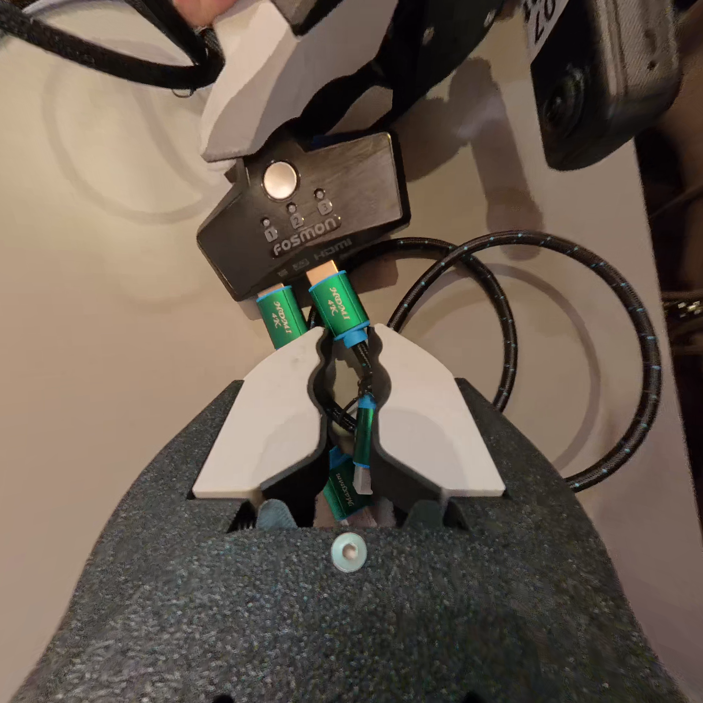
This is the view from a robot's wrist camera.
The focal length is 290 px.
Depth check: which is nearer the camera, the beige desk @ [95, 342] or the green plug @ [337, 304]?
green plug
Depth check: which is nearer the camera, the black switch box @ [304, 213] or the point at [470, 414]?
point at [470, 414]
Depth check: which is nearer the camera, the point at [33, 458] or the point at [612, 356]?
point at [33, 458]
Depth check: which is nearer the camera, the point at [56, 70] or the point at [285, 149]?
point at [285, 149]
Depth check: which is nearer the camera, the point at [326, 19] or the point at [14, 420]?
point at [326, 19]
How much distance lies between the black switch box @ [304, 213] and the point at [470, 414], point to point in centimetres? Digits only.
10.4
